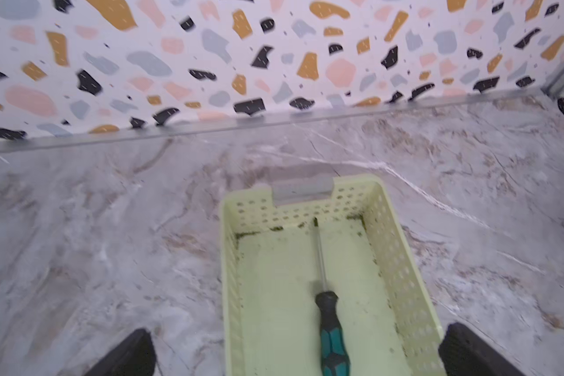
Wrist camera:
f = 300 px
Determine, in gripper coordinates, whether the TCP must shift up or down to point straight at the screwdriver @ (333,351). down
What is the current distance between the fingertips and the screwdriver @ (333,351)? 0.271 m
